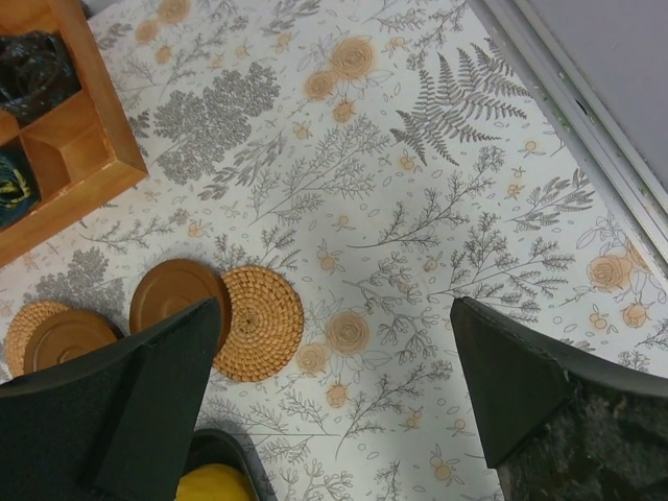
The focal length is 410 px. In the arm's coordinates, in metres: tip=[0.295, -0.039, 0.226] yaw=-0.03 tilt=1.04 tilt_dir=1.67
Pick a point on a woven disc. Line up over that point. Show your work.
Woven disc: pixel (267, 313)
Where the gripper would land: (391, 312)
Offset right in the image ≈ -0.113 m
Offset up in the image ≈ -0.001 m
Image right, in the arm's axes = (cos(yaw), sin(yaw)) = (cos(-0.03), sin(-0.03)) = (1.000, -0.030)
Image up, in the arm's axes = (-sin(yaw), cos(yaw)) = (0.030, 1.000)
Move = offset right · image right + offset up · image up = -0.113 · (1.000, -0.030) + (-0.001) · (0.030, 1.000) = (-0.113, 0.002) m
New position = tip + move = (0.295, -0.039) + (-0.113, 0.002) = (0.182, -0.037) m
Length of the move = √((-0.113)² + 0.002²) = 0.113 m
Lined up before moving (within 0.02 m)? 0.113 ≥ 0.02, so no
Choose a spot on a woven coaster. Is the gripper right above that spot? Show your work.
Woven coaster: pixel (28, 318)
Where the gripper would land: (391, 312)
Offset right in the image ≈ -0.365 m
Offset up in the image ≈ -0.008 m
Image right, in the arm's axes = (cos(yaw), sin(yaw)) = (cos(-0.03), sin(-0.03)) = (1.000, -0.030)
Image up, in the arm's axes = (-sin(yaw), cos(yaw)) = (0.030, 1.000)
Move = offset right · image right + offset up · image up = -0.365 · (1.000, -0.030) + (-0.008) · (0.030, 1.000) = (-0.365, 0.003) m
New position = tip + move = (0.295, -0.039) + (-0.365, 0.003) = (-0.070, -0.036) m
Length of the move = √((-0.365)² + 0.003²) = 0.365 m
Lined up (within 0.02 m)? 0.365 ≥ 0.02, so no
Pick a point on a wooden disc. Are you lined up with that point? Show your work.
Wooden disc: pixel (73, 333)
Where the gripper would land: (391, 312)
Offset right in the image ≈ -0.308 m
Offset up in the image ≈ -0.022 m
Image right, in the arm's axes = (cos(yaw), sin(yaw)) = (cos(-0.03), sin(-0.03)) = (1.000, -0.030)
Image up, in the arm's axes = (-sin(yaw), cos(yaw)) = (0.030, 1.000)
Move = offset right · image right + offset up · image up = -0.308 · (1.000, -0.030) + (-0.022) · (0.030, 1.000) = (-0.309, -0.013) m
New position = tip + move = (0.295, -0.039) + (-0.309, -0.013) = (-0.014, -0.052) m
Length of the move = √((-0.309)² + (-0.013)²) = 0.309 m
Lined up (within 0.02 m)? 0.309 ≥ 0.02, so no
